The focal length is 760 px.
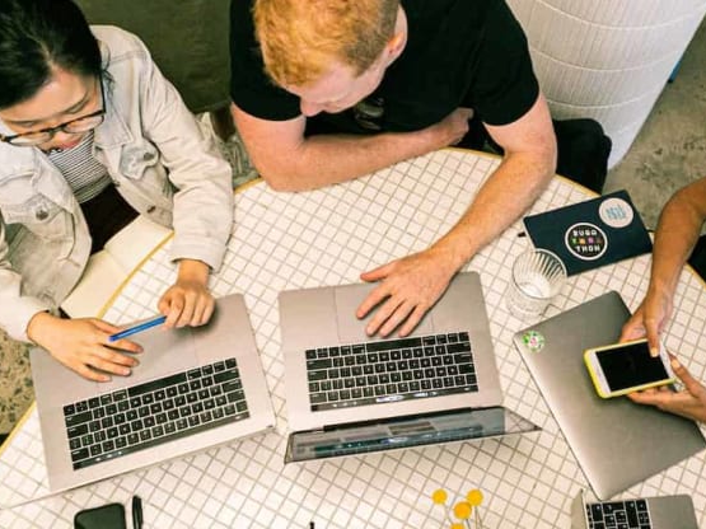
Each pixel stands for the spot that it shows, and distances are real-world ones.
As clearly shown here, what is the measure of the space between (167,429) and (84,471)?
0.14 metres

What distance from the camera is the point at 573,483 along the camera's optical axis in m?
1.28

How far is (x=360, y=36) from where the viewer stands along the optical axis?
3.86ft

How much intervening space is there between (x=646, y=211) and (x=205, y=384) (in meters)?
1.64

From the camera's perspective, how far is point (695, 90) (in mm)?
2555

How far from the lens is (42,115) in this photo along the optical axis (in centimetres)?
129

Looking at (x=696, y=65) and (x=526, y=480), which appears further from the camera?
(x=696, y=65)

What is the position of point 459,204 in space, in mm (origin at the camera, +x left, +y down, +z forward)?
(-215, -121, 1516)

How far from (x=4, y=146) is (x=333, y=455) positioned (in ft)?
2.58

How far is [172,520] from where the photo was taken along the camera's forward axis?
1286mm

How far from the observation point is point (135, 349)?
1361 mm

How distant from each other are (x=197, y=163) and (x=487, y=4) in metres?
0.65

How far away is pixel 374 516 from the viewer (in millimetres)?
1274

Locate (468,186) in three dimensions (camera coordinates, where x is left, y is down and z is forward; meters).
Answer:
(-0.24, -0.16, 1.53)

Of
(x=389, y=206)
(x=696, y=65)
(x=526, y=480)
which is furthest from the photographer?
(x=696, y=65)

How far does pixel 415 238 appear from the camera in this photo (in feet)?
4.88

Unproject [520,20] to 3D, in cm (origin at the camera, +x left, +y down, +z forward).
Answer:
(-41, -59, 183)

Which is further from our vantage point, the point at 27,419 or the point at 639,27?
the point at 639,27

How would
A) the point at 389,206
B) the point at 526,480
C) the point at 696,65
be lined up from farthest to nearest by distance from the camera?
the point at 696,65 → the point at 389,206 → the point at 526,480

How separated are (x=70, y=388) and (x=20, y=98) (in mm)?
483

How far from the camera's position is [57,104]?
128cm

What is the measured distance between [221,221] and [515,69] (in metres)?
0.63
